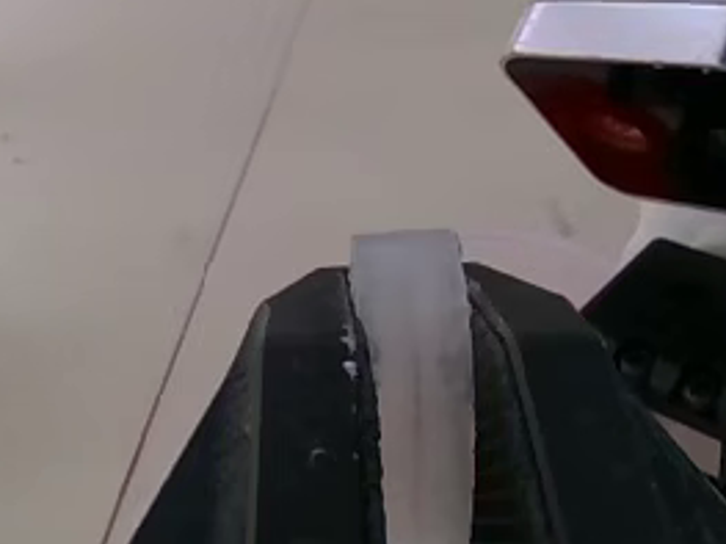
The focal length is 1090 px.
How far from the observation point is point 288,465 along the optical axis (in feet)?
0.226

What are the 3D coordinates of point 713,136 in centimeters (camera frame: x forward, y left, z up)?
(14.5, -4.6, 1.8)

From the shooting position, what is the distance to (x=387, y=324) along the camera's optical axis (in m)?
0.091

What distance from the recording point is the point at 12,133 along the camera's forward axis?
53.4 centimetres

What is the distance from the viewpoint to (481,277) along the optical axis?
0.098m

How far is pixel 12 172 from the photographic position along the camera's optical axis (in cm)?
50.8

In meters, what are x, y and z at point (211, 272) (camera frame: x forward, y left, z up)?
(0.446, 0.063, 0.000)

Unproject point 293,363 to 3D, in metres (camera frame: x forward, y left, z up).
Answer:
(0.080, 0.005, -0.007)

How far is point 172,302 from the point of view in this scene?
17.11 inches

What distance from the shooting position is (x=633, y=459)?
7.0 cm

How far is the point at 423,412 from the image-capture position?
89mm

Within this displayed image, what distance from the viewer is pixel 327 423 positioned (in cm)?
7.3
